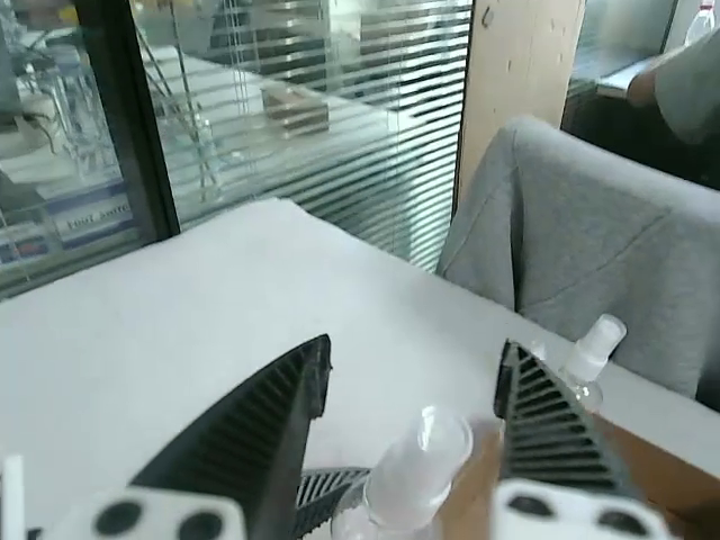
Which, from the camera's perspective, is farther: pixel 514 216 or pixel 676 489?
pixel 514 216

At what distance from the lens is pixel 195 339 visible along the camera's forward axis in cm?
52.1

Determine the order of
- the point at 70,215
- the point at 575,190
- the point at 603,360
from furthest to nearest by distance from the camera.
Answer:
1. the point at 70,215
2. the point at 575,190
3. the point at 603,360

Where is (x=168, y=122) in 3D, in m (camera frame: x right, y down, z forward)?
(-0.235, -0.178, 0.649)

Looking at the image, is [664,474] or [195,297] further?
[195,297]

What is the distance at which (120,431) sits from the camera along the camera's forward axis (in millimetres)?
429

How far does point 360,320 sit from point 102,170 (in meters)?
0.366

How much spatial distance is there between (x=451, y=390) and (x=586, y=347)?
0.171 m

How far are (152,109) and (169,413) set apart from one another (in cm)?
37.6

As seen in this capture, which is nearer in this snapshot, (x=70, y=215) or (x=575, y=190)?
(x=575, y=190)

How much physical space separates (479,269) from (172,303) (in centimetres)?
34.0

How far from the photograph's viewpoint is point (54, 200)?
0.608 m

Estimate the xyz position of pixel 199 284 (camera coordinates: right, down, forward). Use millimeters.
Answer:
(-181, 25, 598)

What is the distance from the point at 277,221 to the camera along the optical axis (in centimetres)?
72.4

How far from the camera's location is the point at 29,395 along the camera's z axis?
1.505 ft

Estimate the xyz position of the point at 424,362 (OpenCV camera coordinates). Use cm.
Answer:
(6.9, 9.7, 49.7)

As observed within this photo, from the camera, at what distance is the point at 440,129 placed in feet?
3.413

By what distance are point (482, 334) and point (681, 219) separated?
0.214m

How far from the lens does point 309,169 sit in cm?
86.7

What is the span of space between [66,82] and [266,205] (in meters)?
0.294

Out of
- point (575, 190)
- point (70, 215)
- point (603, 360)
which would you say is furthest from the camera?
point (70, 215)

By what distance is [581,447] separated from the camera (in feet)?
0.275

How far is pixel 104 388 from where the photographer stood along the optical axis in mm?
467
